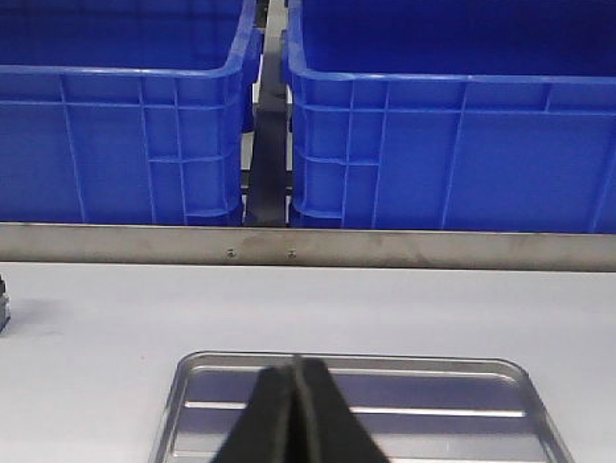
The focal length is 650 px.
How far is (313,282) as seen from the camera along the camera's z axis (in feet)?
1.825

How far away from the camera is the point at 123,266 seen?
57.2cm

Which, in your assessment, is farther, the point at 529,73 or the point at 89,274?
the point at 529,73

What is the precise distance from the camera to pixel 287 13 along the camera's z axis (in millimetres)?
686

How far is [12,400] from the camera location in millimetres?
405

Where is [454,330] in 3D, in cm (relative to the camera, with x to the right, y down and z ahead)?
(11.1, 7.5, 49.7)

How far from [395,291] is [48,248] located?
312 millimetres

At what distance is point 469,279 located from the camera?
57.1cm

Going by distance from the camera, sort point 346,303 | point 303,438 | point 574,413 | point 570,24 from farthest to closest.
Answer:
point 570,24, point 346,303, point 574,413, point 303,438

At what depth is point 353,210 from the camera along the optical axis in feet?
1.887

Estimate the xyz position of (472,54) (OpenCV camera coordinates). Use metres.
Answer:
(0.193, -0.207, 0.771)

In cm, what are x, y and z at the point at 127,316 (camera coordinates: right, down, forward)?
(-14.0, 6.6, 49.8)

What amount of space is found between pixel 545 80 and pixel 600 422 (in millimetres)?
258

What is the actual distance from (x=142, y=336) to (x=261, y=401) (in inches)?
15.64

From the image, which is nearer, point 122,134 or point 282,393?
point 282,393

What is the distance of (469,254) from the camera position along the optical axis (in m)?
0.586

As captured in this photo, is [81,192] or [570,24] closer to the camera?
[81,192]

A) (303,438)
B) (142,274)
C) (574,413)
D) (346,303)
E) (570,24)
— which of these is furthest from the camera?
(570,24)

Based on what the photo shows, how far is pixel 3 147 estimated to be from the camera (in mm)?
544

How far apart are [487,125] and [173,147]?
0.259 m

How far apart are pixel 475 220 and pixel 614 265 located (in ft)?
0.433

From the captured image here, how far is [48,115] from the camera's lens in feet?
1.726
